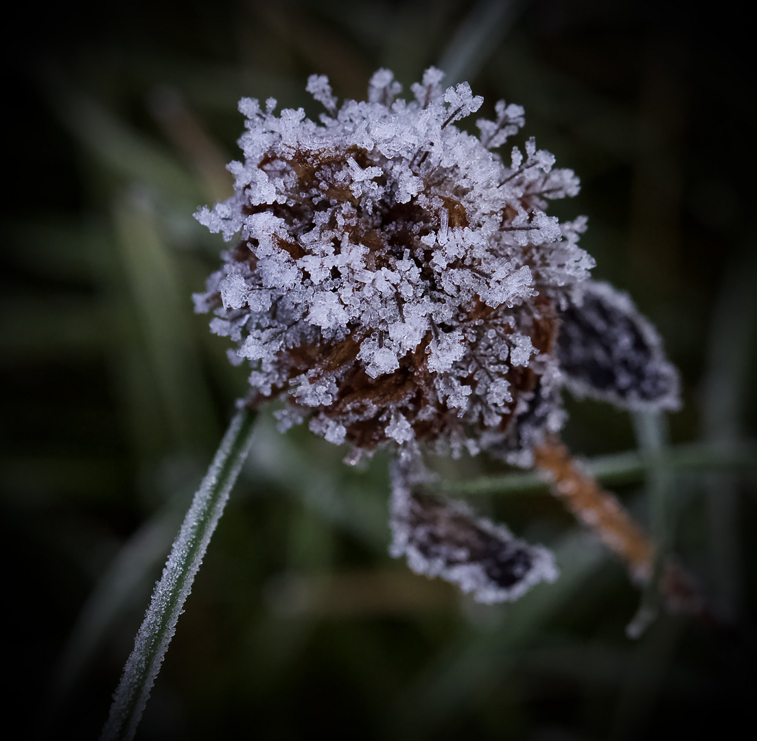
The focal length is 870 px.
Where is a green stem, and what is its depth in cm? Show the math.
Location: (657, 513)
Edge pixels: (639, 637), (657, 412)
Size in pixels = sqrt((657 - 639)^2 + (637 - 412)^2) = 226 px
Real size ≈ 1.3 cm
Distance = focal length * real size / size in pixels = 870 * 1.3 / 226 = 5.0 cm
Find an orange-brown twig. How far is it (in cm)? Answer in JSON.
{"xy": [596, 508], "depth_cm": 4.4}
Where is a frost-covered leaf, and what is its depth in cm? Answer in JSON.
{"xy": [461, 542], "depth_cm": 4.0}
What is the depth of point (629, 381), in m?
0.041
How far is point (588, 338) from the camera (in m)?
0.040
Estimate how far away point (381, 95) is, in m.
0.038
